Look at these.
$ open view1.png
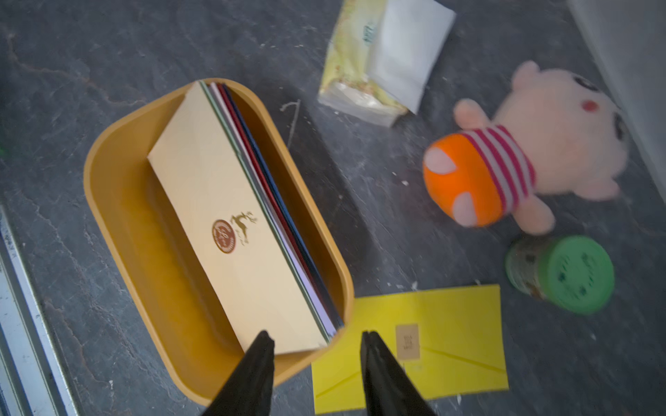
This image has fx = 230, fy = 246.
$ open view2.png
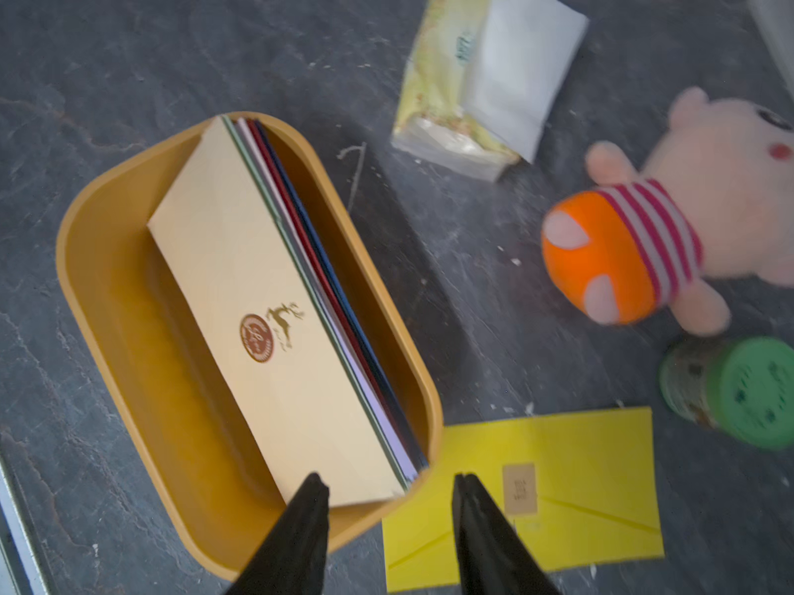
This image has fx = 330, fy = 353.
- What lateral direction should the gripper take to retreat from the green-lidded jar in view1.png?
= left
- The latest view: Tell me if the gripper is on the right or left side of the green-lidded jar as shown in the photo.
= left
